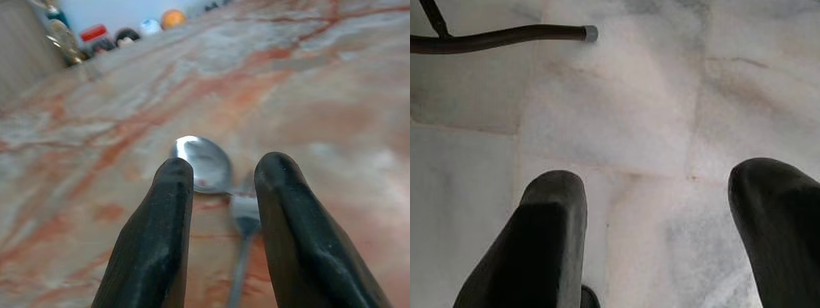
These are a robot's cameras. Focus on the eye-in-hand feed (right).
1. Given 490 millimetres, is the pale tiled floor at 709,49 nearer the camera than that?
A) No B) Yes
A
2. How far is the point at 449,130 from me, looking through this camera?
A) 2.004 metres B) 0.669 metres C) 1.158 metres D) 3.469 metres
B
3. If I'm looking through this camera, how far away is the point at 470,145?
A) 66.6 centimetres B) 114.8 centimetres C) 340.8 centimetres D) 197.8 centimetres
A
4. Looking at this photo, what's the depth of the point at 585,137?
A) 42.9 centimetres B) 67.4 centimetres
B
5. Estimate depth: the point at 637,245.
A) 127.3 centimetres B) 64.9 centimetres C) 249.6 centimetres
B
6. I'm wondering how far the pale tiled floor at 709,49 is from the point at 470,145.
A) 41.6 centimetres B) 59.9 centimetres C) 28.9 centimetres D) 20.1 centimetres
A
